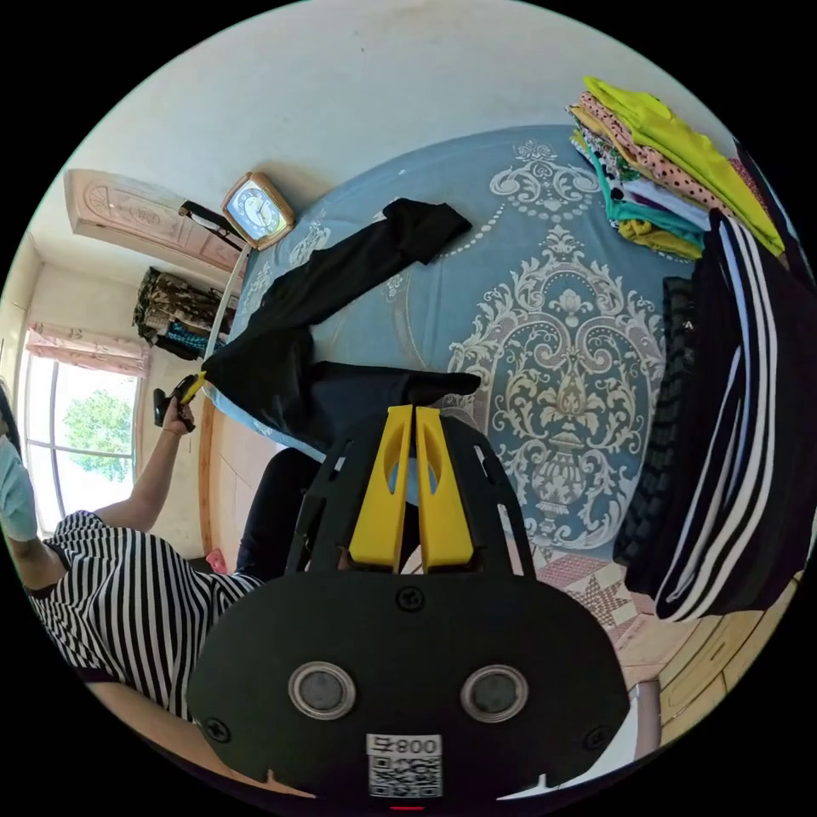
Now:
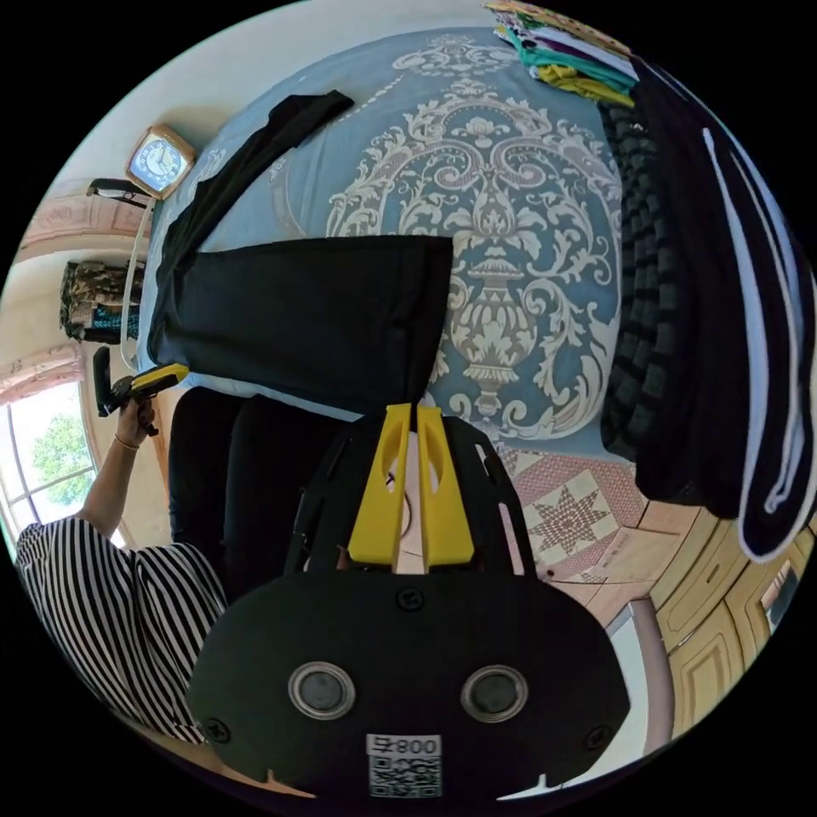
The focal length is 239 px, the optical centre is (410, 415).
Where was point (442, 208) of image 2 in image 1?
[538, 385]
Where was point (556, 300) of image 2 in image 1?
[600, 464]
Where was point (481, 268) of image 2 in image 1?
[557, 438]
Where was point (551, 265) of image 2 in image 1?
[602, 440]
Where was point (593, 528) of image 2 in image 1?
[614, 614]
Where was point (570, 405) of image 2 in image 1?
[598, 530]
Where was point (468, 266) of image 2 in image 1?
[549, 435]
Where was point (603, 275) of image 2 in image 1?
[635, 446]
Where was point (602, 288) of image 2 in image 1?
[632, 455]
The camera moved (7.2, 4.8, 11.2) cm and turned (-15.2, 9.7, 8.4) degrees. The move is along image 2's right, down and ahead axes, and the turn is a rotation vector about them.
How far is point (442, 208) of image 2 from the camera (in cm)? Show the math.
In image 1: (538, 385)
Lens distortion: too large to triangulate
Estimated depth ~ 16.0 cm
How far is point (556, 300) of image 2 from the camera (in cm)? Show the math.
In image 1: (600, 464)
Lens distortion: too large to triangulate
Estimated depth ~ 14.6 cm
